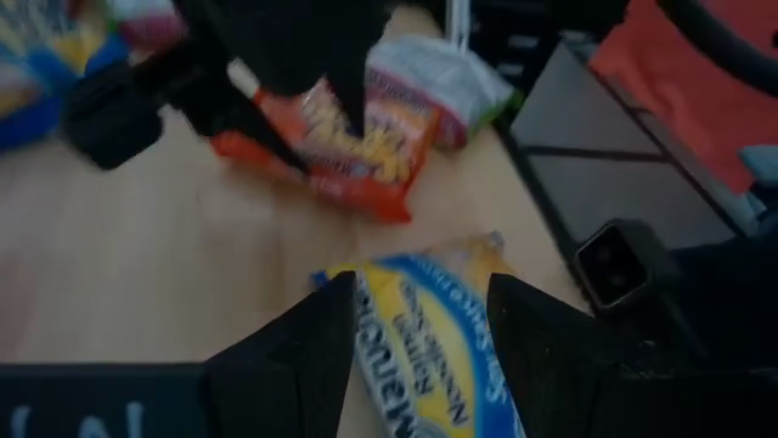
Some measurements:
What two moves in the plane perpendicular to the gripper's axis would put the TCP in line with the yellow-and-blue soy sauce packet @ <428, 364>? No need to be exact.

1 cm right / 7 cm down.

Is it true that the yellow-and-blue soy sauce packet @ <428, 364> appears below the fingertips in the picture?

Yes.

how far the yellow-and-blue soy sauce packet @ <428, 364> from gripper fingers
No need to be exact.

9 cm.

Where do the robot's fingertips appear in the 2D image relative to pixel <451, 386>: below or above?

Above.

